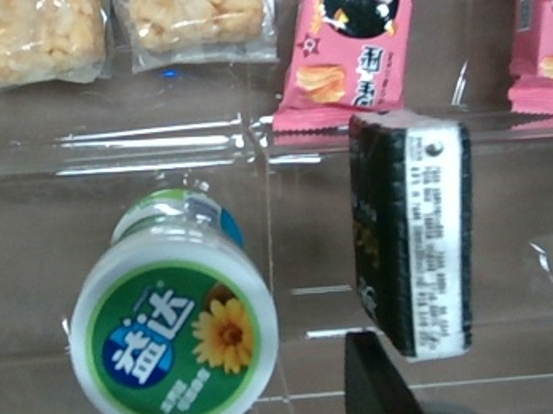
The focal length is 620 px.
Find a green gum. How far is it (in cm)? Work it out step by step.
Location: (172, 336)
Opposite edges: (86, 277), (266, 383)
Span in pixels = sqrt((266 - 86)^2 + (383 - 277)^2) = 209 px
Real span: about 5.4 cm
Distance from the camera = focal length * real span / span in pixels = 620 * 5.4 / 209 = 16.0 cm
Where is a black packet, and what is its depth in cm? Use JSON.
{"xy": [413, 231], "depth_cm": 18.8}
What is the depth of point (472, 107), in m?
0.329
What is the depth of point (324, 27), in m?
0.258
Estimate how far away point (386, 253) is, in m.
0.195
